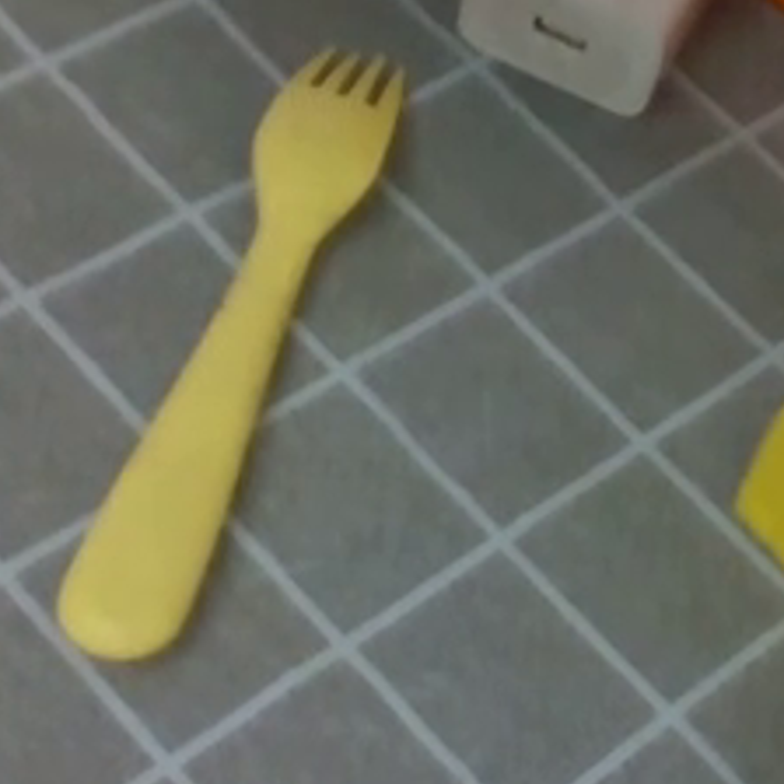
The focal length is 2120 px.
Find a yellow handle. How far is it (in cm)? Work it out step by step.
Location: (141, 561)
Opposite edges: (152, 427), (240, 470)
Apparent span = sqrt((240 - 152)**2 + (470 - 427)**2) = 98 px
Real span ~ 1.9 cm
Distance = focal length * real span / apparent span = 2120 * 1.9 / 98 = 41.1 cm
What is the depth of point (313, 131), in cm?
45.0
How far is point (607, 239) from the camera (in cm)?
46.2
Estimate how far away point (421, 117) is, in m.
0.47
